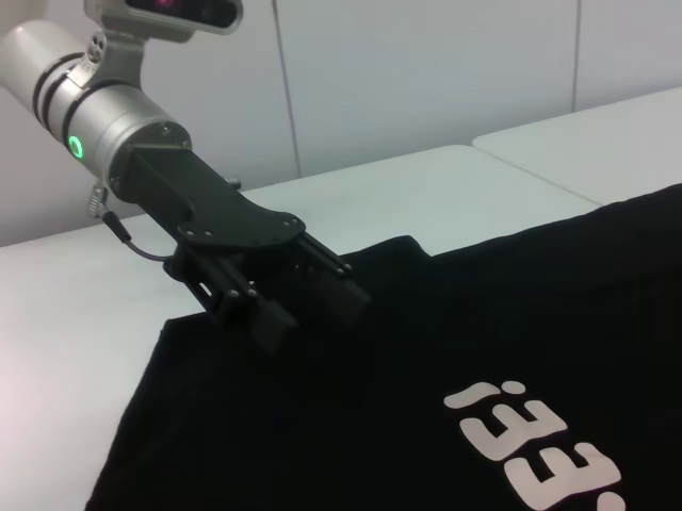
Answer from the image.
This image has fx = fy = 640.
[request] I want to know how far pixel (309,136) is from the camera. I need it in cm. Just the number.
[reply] 83.5
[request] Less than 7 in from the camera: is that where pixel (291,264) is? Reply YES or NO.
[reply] NO
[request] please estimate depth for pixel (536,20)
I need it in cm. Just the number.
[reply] 83.6
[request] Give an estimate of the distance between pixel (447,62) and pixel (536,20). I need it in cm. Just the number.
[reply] 12.7
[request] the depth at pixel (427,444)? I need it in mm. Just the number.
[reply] 363
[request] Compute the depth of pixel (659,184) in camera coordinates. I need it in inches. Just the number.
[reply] 25.0
